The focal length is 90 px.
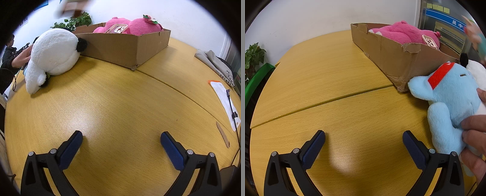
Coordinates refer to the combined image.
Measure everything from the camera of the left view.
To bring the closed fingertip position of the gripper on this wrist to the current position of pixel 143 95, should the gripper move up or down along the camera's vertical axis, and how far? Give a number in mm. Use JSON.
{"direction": "up", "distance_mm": 50}

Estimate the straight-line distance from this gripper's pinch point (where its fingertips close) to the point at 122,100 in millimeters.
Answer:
43

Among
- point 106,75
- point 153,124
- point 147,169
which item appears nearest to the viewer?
point 147,169

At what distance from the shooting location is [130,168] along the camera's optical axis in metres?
0.09

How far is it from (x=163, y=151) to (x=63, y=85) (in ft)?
0.70

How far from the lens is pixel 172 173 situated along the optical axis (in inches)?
2.90

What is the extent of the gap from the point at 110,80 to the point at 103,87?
2.1 cm

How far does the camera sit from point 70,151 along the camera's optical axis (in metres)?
0.07

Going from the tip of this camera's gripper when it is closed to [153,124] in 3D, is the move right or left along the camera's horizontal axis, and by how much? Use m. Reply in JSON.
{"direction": "right", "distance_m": 0.042}

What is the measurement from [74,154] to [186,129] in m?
0.15

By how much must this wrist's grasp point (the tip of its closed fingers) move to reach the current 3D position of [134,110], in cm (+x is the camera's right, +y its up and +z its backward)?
(1.8, 2.6, -0.1)

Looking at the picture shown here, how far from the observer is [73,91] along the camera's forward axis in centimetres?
15.5

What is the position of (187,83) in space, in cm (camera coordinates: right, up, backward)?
(15.5, 4.8, -17.2)

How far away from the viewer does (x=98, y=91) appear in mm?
153

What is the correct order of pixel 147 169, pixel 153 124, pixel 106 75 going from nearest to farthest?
pixel 147 169
pixel 153 124
pixel 106 75

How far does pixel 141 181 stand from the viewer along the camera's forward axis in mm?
74

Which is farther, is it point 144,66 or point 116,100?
point 144,66

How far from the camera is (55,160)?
0.05 meters

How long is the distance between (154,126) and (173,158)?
0.05 metres

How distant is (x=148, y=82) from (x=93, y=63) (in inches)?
5.78

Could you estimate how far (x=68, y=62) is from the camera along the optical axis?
179 mm

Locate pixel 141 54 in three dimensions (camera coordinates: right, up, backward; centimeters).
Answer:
(4.4, 10.5, -17.2)

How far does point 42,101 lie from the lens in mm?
143

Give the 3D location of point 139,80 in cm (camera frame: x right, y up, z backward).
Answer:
(3.4, 4.4, -16.9)

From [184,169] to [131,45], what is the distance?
18.7 centimetres

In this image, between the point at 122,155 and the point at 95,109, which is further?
the point at 95,109
